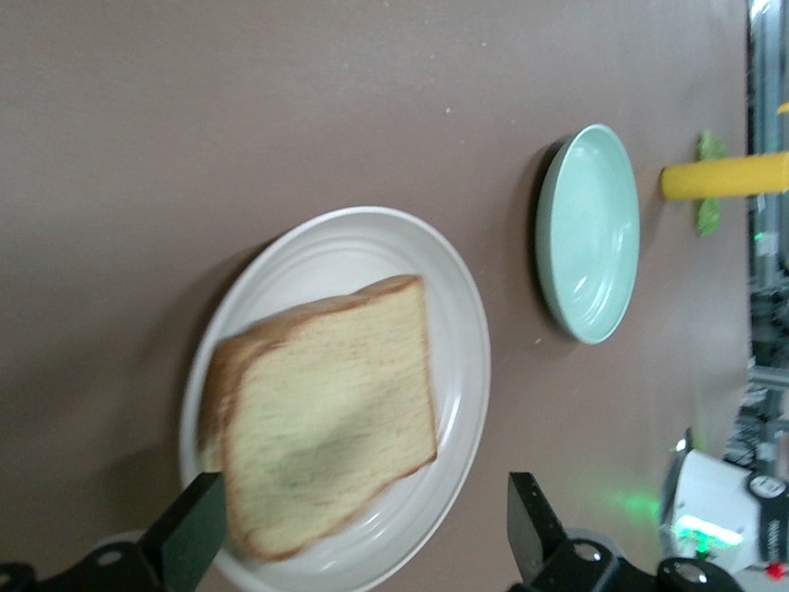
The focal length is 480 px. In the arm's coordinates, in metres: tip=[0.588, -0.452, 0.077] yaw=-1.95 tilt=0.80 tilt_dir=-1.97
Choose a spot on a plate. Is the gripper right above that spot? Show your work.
Plate: at (587, 209)
Where the gripper would land: (271, 435)
Gap right in the picture ≈ 0.372 m
Gap up in the picture ≈ 0.116 m
Picture right, in the arm's axes = (cos(yaw), sin(yaw)) = (cos(-1.95), sin(-1.95)) = (-0.370, -0.929)
Picture up, in the arm's axes = (-sin(yaw), cos(yaw)) = (0.929, -0.370)
Move = gap right · picture right + gap up · picture up = 0.372 · (-0.370, -0.929) + 0.116 · (0.929, -0.370) = (-0.030, -0.389) m
Goal = tip + move = (0.588, -0.452) + (-0.030, -0.389) = (0.558, -0.841) m
Distance to move = √((-0.030)² + (-0.389)²) = 0.390 m
Lined up (within 0.02 m)? 0.390 ≥ 0.02, so no
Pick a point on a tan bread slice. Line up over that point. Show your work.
Tan bread slice: at (318, 416)
Where the gripper would land: (271, 435)
Gap right in the picture ≈ 0.027 m
Gap up in the picture ≈ 0.001 m
Picture right, in the arm's axes = (cos(yaw), sin(yaw)) = (cos(-1.95), sin(-1.95)) = (-0.370, -0.929)
Picture up, in the arm's axes = (-sin(yaw), cos(yaw)) = (0.929, -0.370)
Move = gap right · picture right + gap up · picture up = 0.027 · (-0.370, -0.929) + 0.001 · (0.929, -0.370) = (-0.009, -0.025) m
Goal = tip + move = (0.588, -0.452) + (-0.009, -0.025) = (0.579, -0.477) m
Distance to move = √((-0.009)² + (-0.025)²) = 0.027 m
Lined up to begin with (within 0.02 m)? 0.027 ≥ 0.02, so no
